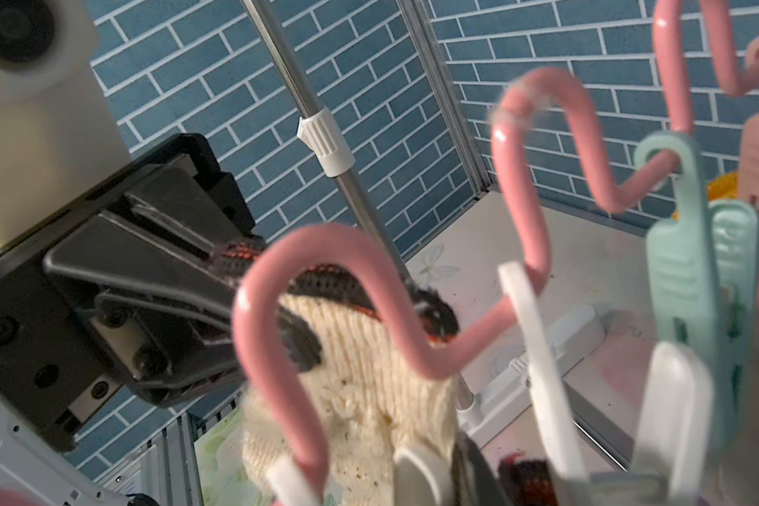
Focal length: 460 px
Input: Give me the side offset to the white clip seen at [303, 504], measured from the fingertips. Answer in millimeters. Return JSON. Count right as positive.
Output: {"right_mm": -12}
